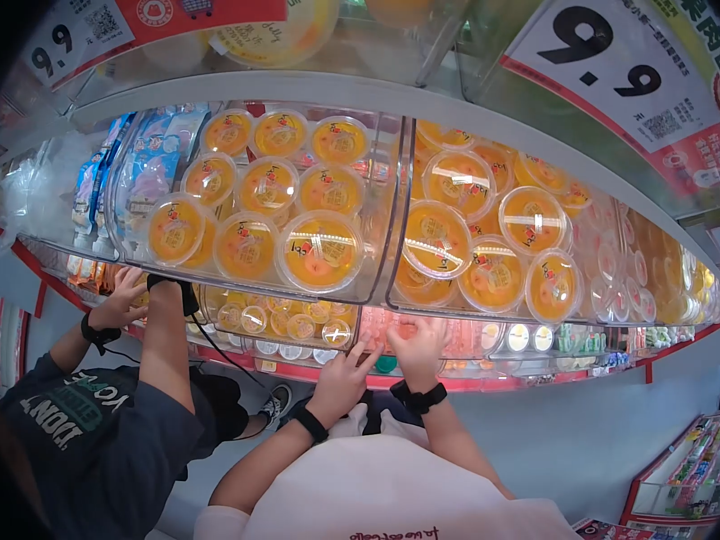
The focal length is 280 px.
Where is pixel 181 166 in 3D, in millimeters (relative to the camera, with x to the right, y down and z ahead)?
(-239, -135, 290)

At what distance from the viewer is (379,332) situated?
448 millimetres

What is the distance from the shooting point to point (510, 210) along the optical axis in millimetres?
238

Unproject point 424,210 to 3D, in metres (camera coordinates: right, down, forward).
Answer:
(0.056, -0.052, 0.232)

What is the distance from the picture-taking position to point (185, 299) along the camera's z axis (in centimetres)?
35.9

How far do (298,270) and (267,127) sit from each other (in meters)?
0.193

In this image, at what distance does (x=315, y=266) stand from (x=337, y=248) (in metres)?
0.024

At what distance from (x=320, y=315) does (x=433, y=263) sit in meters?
0.272

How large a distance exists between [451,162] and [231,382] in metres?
0.917

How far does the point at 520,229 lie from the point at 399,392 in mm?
316

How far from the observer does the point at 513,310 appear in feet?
0.730

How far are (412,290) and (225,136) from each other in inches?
11.17

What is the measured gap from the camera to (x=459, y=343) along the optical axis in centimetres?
47.1

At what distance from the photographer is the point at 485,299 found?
0.744 feet

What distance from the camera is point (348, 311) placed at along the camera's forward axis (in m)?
0.471

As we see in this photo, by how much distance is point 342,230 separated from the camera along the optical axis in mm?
240

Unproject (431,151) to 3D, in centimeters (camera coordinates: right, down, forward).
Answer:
(6.8, -11.5, 24.2)

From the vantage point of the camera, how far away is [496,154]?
0.867 feet
